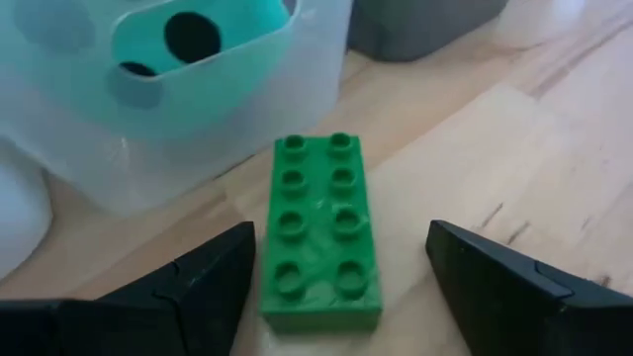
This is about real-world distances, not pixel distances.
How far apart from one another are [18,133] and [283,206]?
0.250 ft

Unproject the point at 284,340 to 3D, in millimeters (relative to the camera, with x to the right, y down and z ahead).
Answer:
(-10, 45, 91)

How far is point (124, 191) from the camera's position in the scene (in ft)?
0.382

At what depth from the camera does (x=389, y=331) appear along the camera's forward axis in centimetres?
9.1

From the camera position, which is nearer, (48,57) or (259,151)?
(48,57)

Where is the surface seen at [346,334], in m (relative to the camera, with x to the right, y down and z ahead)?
(0.008, 0.044, 0.091)

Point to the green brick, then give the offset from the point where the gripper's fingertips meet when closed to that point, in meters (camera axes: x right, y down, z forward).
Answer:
[318,232], offset (-0.010, -0.004, -0.019)

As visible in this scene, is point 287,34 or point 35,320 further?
point 287,34

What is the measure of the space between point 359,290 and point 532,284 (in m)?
0.036

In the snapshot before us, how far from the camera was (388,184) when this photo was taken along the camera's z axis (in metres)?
0.123

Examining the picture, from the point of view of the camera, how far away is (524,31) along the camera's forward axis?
0.188 metres

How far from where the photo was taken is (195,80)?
0.333 feet

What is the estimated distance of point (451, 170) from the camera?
4.95 inches

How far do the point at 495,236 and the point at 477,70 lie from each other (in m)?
0.099

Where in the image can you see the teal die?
[189, 44]

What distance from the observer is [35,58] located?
7.7 cm

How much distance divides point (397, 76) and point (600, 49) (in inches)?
4.54

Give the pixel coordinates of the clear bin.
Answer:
[179, 130]

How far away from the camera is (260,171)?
0.130m

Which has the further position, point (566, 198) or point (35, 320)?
point (566, 198)
